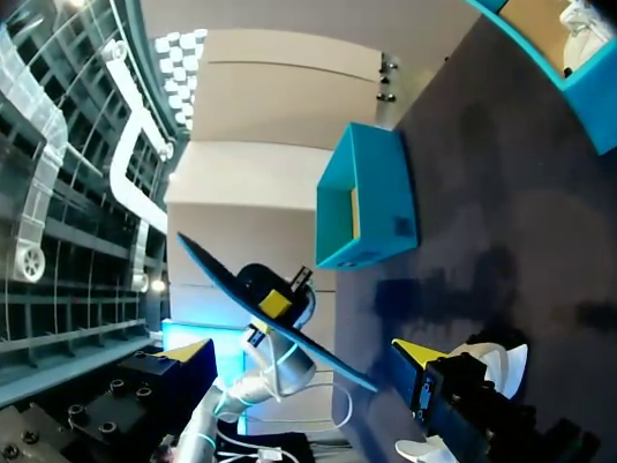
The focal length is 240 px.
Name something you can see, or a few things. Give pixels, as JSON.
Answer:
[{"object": "insole", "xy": [265, 319]}]

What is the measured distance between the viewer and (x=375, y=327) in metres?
0.624

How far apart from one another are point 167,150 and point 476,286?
7069 mm

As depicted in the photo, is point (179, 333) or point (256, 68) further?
point (256, 68)

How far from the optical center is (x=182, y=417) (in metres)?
0.065

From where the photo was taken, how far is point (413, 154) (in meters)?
0.511

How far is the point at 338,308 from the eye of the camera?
95.7cm

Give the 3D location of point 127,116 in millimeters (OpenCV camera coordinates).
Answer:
(-3969, -2711, 3848)

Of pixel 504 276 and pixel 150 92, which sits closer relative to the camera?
pixel 504 276

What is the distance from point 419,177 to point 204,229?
1.623 m

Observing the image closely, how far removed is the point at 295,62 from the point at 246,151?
980 mm

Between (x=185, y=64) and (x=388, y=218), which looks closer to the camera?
(x=388, y=218)

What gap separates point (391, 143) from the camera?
549mm

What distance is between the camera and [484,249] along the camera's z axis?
300 mm

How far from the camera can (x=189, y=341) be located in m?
1.476

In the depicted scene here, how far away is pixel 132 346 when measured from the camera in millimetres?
4656

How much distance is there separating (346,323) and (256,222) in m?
1.157

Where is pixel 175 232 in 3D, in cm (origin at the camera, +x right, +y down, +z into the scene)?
(-103.6, -1.0, 170.5)
